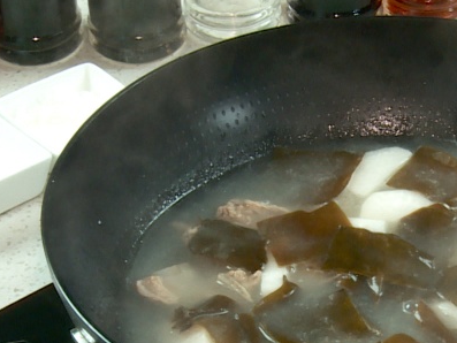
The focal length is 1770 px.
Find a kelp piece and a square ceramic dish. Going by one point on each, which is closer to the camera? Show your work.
Kelp piece: at (311, 320), depth ≈ 83.1 cm
Square ceramic dish: at (58, 104), depth ≈ 96.6 cm
Comparison: 83.1 < 96.6
Closer to the camera: kelp piece
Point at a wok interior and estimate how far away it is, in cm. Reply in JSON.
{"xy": [376, 105], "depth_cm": 96.4}
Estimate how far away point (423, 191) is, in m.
0.918
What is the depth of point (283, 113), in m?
0.954
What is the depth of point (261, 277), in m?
0.864
